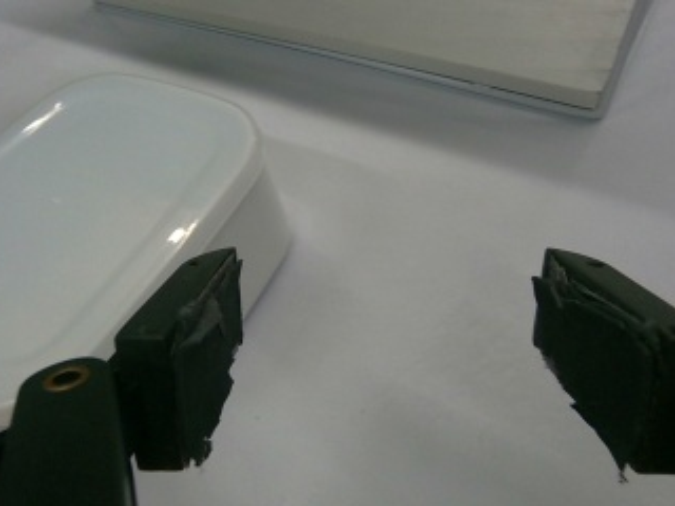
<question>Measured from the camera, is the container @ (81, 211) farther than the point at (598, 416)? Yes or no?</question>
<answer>Yes.</answer>
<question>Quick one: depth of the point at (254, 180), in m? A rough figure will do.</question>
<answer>Approx. 0.15 metres.</answer>
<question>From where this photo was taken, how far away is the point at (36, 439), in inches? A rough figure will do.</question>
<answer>Approx. 2 inches.</answer>
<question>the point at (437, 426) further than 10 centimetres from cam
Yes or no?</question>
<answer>Yes.</answer>
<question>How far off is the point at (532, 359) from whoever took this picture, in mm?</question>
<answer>Approx. 163 millimetres.</answer>
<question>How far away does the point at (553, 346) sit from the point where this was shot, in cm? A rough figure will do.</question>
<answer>Approx. 9 centimetres.</answer>
